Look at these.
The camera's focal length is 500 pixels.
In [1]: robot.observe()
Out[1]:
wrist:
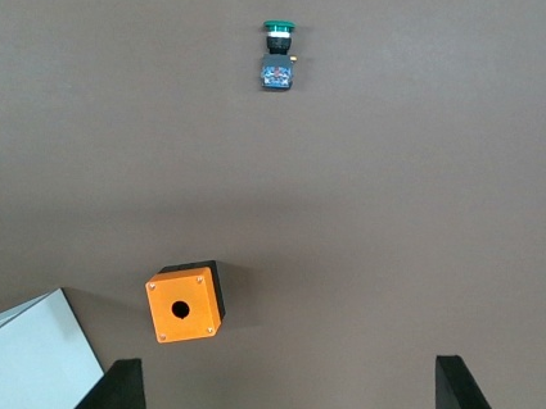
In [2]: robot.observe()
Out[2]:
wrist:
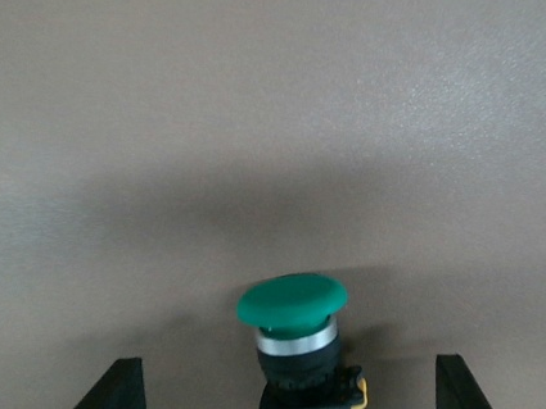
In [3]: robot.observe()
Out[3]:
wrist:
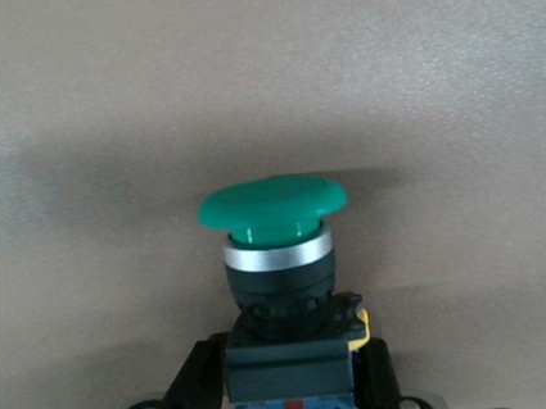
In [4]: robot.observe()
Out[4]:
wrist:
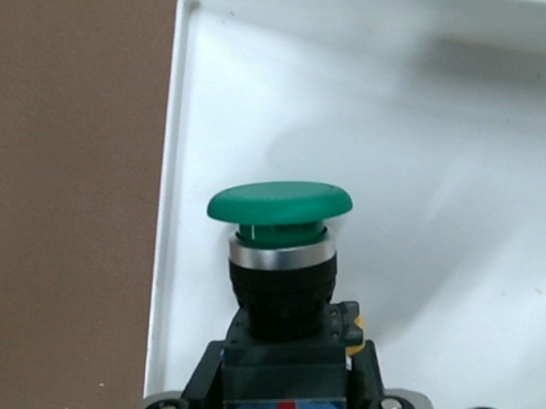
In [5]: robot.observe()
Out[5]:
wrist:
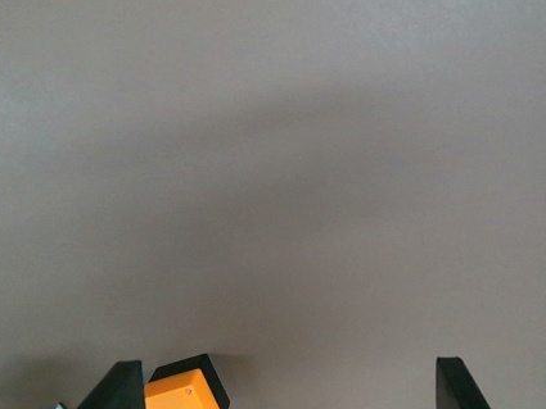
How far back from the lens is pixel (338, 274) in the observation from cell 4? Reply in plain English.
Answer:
Close to 24.1 cm.
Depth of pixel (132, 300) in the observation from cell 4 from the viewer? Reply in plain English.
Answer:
27.5 cm or so.
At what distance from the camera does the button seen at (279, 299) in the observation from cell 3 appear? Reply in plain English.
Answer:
Looks like 13.0 cm.
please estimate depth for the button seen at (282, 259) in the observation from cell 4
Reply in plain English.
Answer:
It's about 13.1 cm away.
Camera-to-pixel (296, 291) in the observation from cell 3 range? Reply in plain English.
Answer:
It's roughly 12.9 cm from the lens.
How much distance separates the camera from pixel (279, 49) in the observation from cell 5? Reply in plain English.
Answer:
Approximately 50.8 cm.
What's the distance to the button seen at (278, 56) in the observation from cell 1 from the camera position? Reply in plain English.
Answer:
About 59.1 cm.
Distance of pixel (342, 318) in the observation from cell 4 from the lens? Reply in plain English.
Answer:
Approximately 14.5 cm.
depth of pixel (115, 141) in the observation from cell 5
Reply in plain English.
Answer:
Close to 56.6 cm.
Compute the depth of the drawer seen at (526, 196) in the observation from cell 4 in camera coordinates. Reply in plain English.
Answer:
22.2 cm, roughly.
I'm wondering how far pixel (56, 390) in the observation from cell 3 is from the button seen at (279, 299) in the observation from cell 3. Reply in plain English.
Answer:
~9.1 cm
